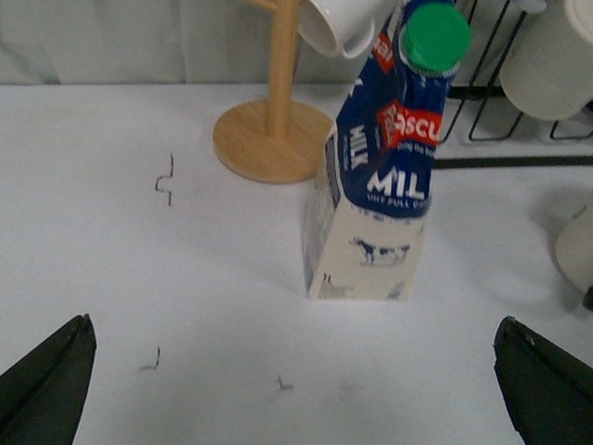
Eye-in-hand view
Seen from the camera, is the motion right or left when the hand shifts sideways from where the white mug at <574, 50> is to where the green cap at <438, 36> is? left
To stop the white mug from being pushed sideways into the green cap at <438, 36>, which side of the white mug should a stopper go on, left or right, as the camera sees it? left
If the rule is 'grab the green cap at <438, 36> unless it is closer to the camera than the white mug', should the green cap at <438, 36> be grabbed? no
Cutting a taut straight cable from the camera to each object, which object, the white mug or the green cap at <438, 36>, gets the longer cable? the white mug
